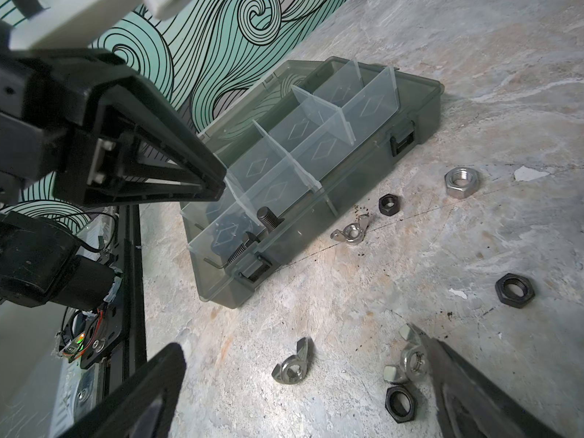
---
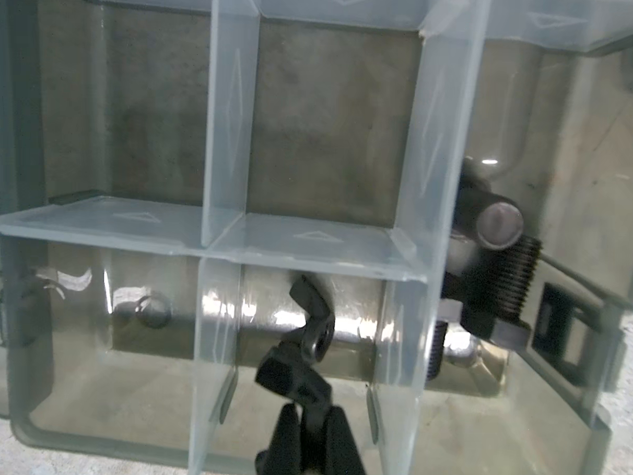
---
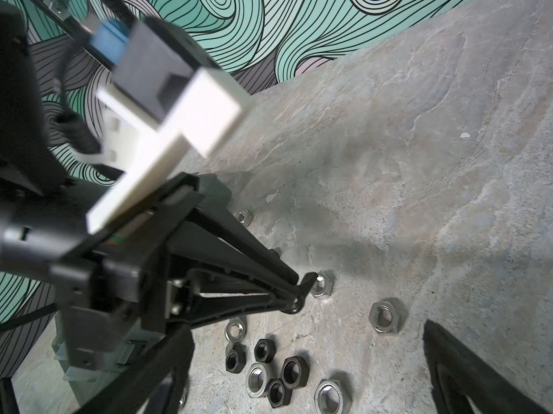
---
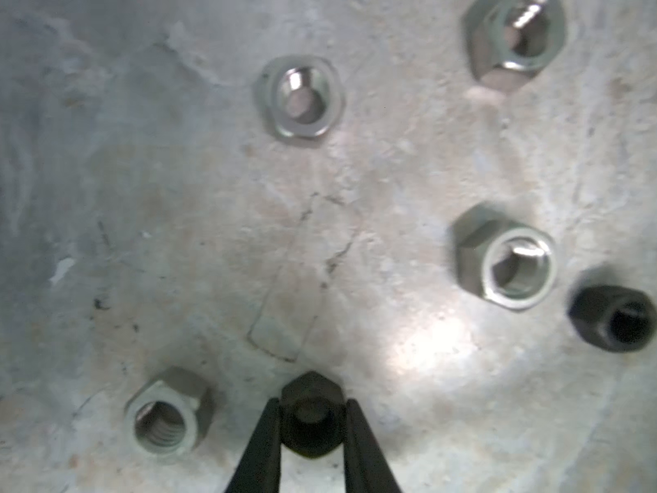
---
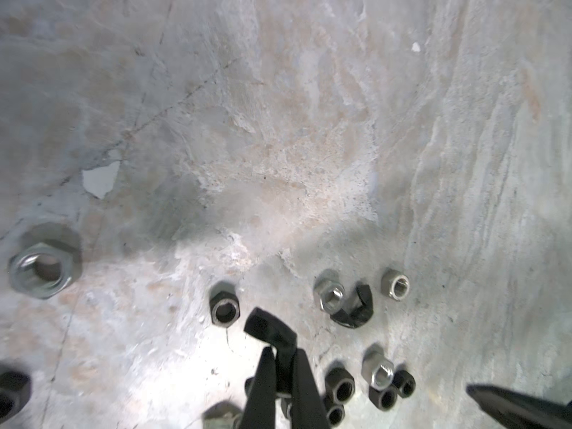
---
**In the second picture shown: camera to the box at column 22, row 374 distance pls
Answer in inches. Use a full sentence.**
The box at column 22, row 374 is at a depth of 4.7 in.

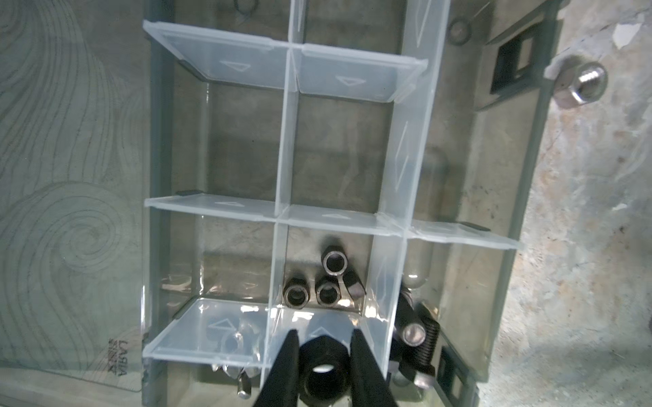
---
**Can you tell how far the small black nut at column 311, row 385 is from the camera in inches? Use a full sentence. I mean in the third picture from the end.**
The small black nut at column 311, row 385 is at a depth of 3.5 in.

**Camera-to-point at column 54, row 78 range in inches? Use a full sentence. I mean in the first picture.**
The point at column 54, row 78 appears at a camera distance of 4.3 in.

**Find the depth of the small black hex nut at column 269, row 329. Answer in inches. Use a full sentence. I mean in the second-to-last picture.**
Relative to the camera, the small black hex nut at column 269, row 329 sits at a depth of 3.5 in.

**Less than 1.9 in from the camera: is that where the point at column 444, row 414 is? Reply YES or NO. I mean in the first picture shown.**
NO.

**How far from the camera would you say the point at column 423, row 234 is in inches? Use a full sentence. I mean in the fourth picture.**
Seen from the camera, the point at column 423, row 234 lies at a depth of 3.7 in.

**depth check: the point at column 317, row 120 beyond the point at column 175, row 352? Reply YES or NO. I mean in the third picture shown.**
YES.

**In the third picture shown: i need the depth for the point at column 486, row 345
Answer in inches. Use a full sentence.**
The point at column 486, row 345 appears at a camera distance of 5.4 in.

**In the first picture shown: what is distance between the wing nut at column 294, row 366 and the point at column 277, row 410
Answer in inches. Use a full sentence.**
Between the wing nut at column 294, row 366 and the point at column 277, row 410, the distance is 1.3 in.

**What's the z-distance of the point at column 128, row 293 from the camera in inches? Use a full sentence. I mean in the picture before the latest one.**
From where the picture was taken, the point at column 128, row 293 is about 5.3 in away.

